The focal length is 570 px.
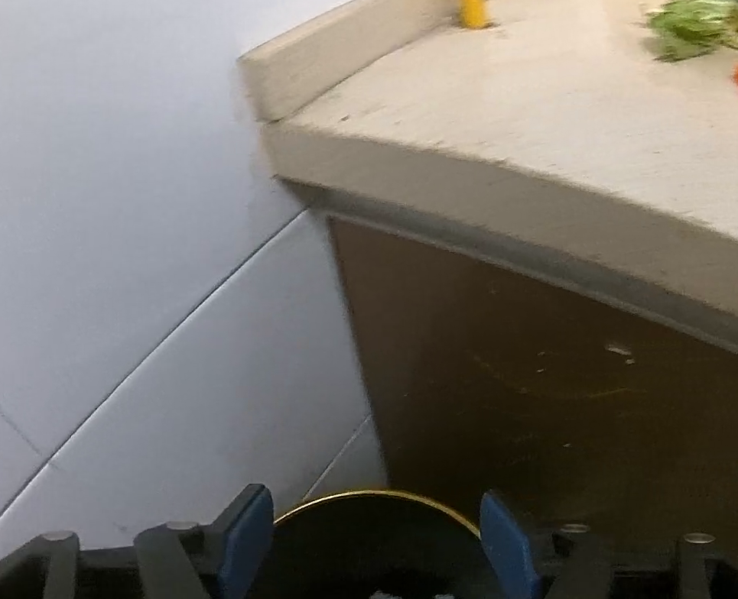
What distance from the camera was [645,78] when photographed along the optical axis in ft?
0.97

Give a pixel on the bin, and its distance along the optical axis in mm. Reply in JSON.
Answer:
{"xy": [371, 547], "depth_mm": 471}

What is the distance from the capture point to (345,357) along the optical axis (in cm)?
46.2

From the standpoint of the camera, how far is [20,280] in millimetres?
218

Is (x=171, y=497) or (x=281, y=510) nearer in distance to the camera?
(x=171, y=497)

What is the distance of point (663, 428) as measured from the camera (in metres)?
0.31

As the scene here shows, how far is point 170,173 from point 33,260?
0.08 metres

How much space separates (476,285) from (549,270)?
0.05 m

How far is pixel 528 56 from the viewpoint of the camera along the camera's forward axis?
1.085 feet

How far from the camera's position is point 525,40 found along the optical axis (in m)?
0.35

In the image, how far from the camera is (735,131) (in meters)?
0.24

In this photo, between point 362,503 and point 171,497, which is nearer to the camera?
point 171,497

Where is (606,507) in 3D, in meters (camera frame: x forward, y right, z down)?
(0.398, 0.187, 0.159)

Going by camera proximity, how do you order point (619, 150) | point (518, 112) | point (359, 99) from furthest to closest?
point (359, 99), point (518, 112), point (619, 150)

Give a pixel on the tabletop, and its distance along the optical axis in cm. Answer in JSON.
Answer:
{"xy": [562, 119], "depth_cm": 26.3}

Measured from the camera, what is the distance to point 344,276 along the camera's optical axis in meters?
0.40

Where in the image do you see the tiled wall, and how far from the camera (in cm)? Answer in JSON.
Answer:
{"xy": [27, 180], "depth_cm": 20.8}

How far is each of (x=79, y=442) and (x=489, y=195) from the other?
9.44 inches

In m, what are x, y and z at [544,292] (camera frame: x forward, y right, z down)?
(0.295, 0.093, -0.005)

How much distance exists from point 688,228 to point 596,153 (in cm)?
5.8
